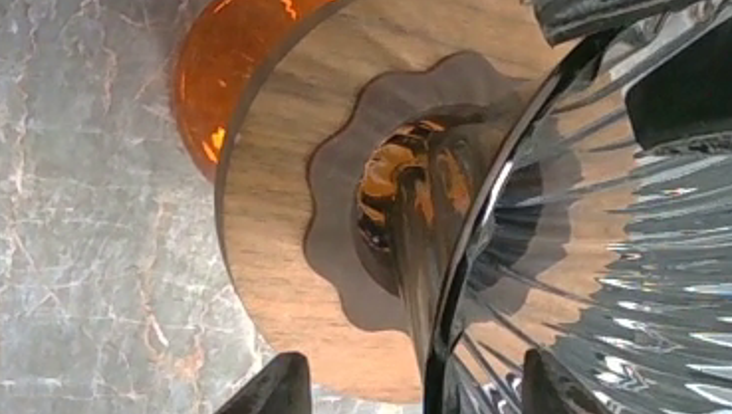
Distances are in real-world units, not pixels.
> Next, the distance between the spot at pixel (x=102, y=14) and the spot at pixel (x=691, y=119). No need to be exact.
~23 centimeters
> Judge whether the spot at pixel (x=705, y=115) lies more than 6 centimeters away from the camera.
yep
> Find the depth of the spot at pixel (x=102, y=14). No need to be exact.
~29 centimeters
> From the camera, how far is the spot at pixel (x=643, y=278)? No need to be exact.
~19 centimeters
> In this photo, does the spot at pixel (x=377, y=391) lie less than 30 centimeters from the point the shot was taken from?
yep
> I need to know which is nearer the camera, the spot at pixel (x=161, y=123) or the spot at pixel (x=691, y=119).
the spot at pixel (x=691, y=119)
